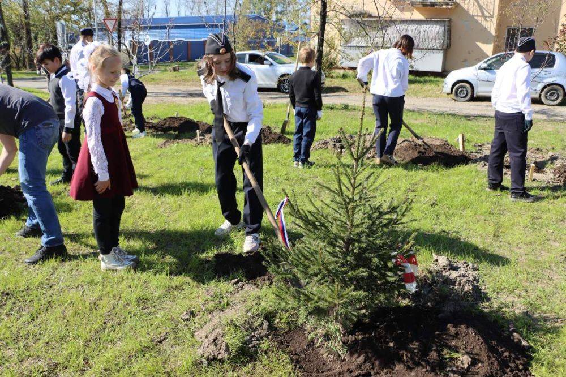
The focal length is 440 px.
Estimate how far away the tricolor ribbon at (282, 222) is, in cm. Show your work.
Endpoints: (286, 196), (288, 248)
Physical size ≈ 36.3 cm
Size in pixels = √((288 − 286)² + (248 − 196)²) = 52 px
Distance from the camera = focal length × physical size / size in pixels = 440 × 36.3 / 52 = 307.2 cm
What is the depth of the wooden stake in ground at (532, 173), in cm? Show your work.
Endpoints: (533, 162), (529, 181)
Physical size ≈ 27.4 cm
Size in pixels = √((533 − 529)² + (181 − 162)²) = 19 px
Distance from the camera = focal length × physical size / size in pixels = 440 × 27.4 / 19 = 634.5 cm
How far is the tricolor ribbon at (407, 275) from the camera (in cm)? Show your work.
Endpoints: (398, 254), (414, 292)
Physical size ≈ 25.8 cm
Size in pixels = √((414 − 398)² + (292 − 254)²) = 41 px
Distance from the camera = focal length × physical size / size in pixels = 440 × 25.8 / 41 = 276.9 cm
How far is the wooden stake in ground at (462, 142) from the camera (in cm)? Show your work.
Endpoints: (461, 133), (461, 152)
Physical size ≈ 34.3 cm
Size in pixels = 152 − 133 = 19 px
Distance from the camera = focal length × physical size / size in pixels = 440 × 34.3 / 19 = 794.3 cm
